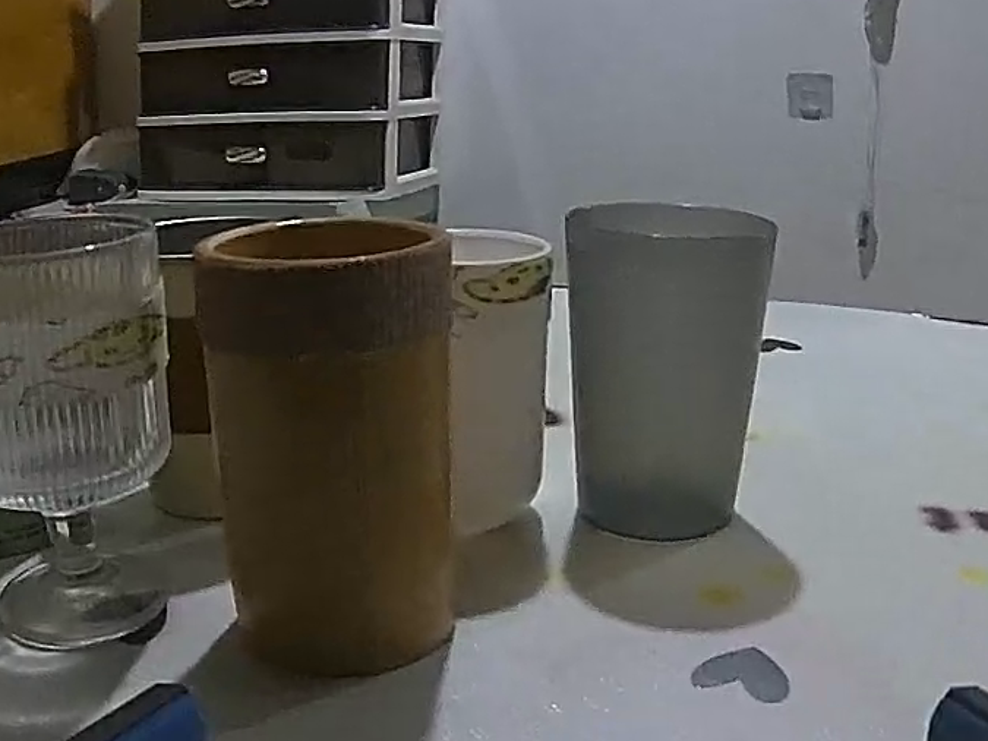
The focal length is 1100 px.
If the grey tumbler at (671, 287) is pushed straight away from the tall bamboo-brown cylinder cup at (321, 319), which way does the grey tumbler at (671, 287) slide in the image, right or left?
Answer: Right.
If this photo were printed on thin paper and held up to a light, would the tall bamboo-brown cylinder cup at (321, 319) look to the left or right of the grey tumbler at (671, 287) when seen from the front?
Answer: Left.
